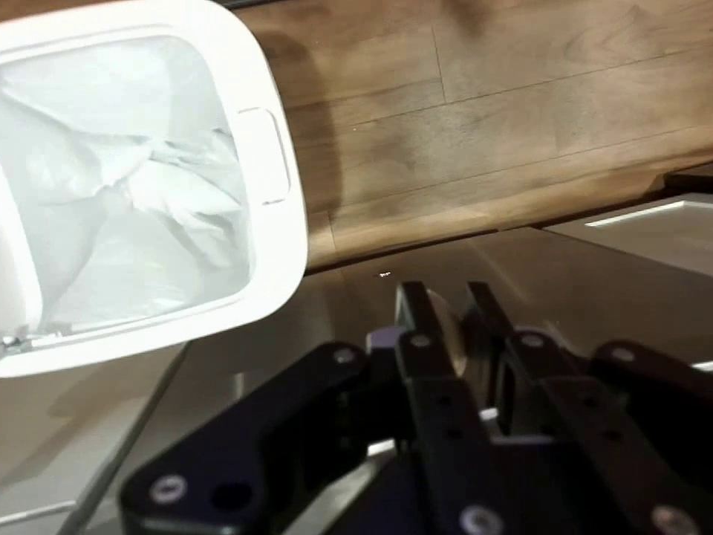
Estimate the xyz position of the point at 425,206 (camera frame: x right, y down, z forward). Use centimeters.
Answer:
(14.2, -12.7, 112.9)

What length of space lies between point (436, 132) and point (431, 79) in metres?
0.104

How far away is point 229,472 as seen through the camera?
0.087 metres

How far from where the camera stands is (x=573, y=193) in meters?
1.155

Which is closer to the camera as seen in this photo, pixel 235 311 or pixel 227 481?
pixel 227 481

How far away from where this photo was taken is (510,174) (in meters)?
1.135

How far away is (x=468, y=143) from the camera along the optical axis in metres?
1.115

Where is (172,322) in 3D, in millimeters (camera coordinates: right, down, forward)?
(-181, 54, 533)

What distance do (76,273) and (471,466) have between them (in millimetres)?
672

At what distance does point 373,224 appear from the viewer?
3.696 ft

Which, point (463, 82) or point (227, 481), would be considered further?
point (463, 82)

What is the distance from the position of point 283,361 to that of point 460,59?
74.2 cm

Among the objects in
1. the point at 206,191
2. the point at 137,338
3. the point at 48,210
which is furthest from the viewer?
the point at 206,191

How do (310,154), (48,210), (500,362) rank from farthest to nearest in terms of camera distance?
1. (310,154)
2. (48,210)
3. (500,362)

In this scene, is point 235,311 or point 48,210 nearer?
point 235,311

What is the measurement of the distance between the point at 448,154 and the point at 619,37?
0.415m

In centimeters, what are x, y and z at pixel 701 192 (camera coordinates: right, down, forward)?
(66.1, -14.5, 105.3)

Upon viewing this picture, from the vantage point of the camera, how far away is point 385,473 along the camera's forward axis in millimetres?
90

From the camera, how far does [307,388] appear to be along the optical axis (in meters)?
0.108

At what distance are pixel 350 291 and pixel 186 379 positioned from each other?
306mm

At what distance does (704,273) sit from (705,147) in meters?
0.702

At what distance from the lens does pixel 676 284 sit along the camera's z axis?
0.604 metres

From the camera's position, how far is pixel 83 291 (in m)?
0.621
